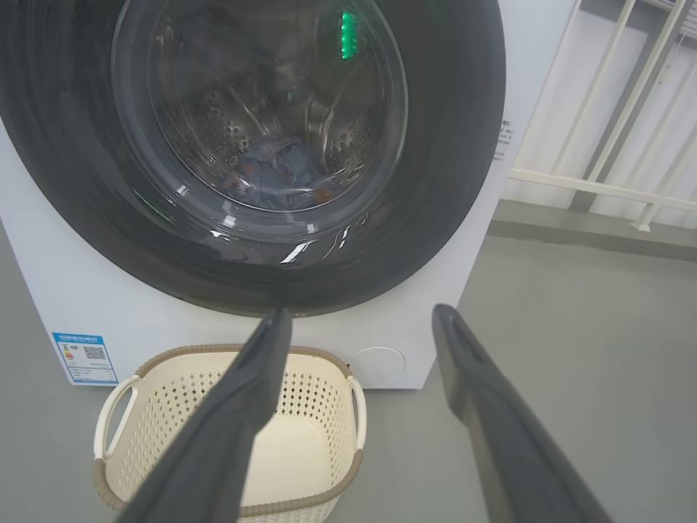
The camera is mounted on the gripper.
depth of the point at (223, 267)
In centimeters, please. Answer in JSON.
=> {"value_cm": 43.5}
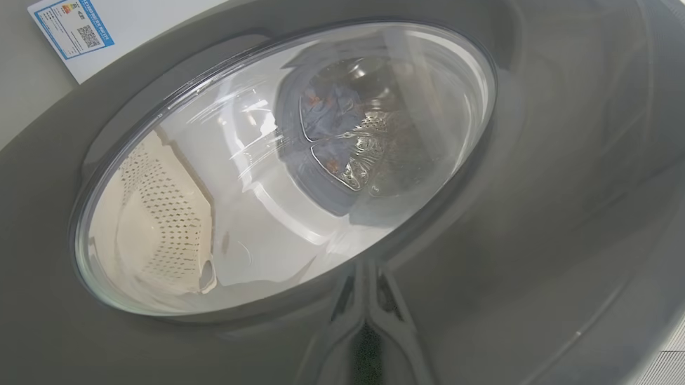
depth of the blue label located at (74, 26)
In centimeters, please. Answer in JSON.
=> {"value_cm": 52.5}
